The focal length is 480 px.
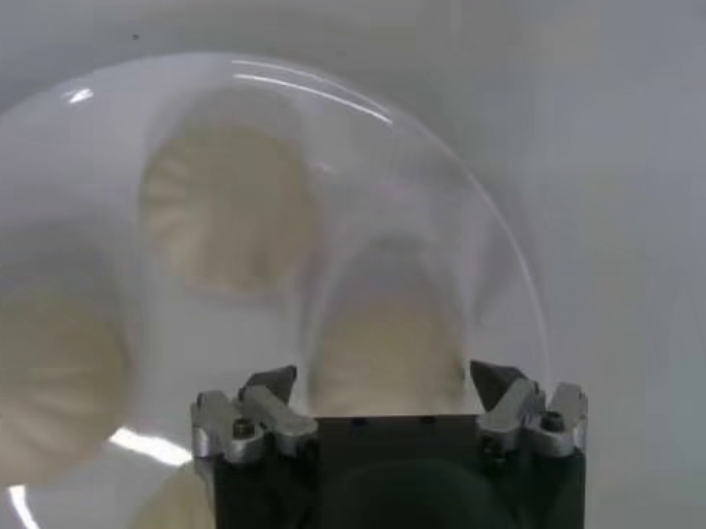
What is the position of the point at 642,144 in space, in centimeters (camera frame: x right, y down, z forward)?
(17.7, -7.3, 28.2)

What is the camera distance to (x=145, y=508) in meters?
0.226

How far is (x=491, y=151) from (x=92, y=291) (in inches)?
8.69

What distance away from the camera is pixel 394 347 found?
244mm

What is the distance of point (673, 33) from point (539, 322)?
20.9 cm

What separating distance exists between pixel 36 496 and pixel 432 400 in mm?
193

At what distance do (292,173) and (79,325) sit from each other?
125 millimetres

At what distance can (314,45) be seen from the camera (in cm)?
26.5

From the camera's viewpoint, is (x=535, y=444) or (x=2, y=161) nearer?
(x=535, y=444)

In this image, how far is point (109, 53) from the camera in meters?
0.253

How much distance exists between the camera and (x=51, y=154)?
22.5 centimetres

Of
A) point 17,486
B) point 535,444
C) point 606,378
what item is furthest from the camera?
point 606,378

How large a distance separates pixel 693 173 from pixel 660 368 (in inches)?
4.83

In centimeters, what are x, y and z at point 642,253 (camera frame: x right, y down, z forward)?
(17.2, -0.6, 27.4)

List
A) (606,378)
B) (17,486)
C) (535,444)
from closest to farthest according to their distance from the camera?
(535,444)
(17,486)
(606,378)

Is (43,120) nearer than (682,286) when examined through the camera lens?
Yes

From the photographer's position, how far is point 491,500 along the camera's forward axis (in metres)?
0.123

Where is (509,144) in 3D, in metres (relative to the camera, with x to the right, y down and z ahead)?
(0.091, -0.069, 0.273)

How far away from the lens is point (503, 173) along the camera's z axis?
0.887ft

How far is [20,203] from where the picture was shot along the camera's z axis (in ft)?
0.733

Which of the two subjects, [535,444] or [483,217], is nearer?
[535,444]

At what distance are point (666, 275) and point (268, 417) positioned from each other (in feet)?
0.812

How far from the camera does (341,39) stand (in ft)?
0.878
